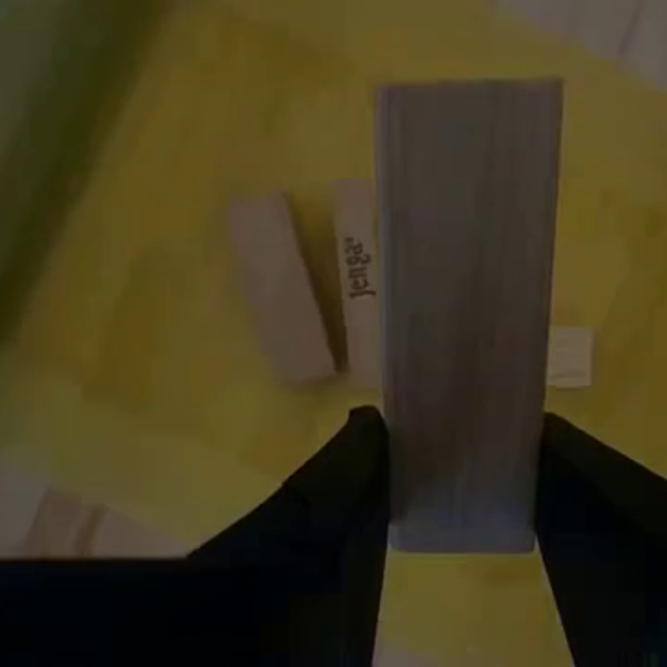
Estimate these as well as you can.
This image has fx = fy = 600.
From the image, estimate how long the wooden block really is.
About 0.072 metres
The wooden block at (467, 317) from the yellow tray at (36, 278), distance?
About 0.217 metres
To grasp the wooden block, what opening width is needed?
About 0.025 metres
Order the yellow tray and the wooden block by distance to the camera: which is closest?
The wooden block
